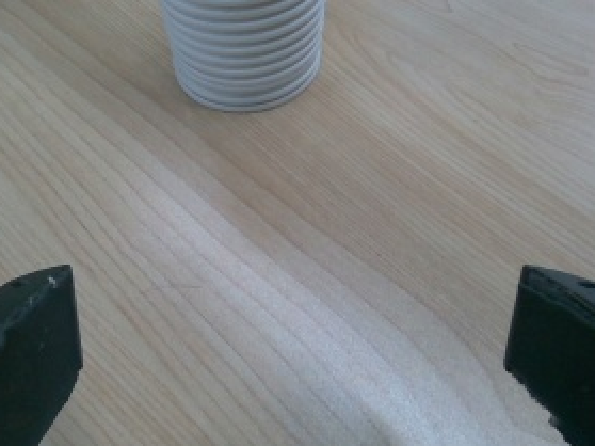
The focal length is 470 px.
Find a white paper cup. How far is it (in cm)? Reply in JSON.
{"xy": [244, 41], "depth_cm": 18.5}
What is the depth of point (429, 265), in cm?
17.3
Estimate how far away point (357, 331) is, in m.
0.163
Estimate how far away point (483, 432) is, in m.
0.144
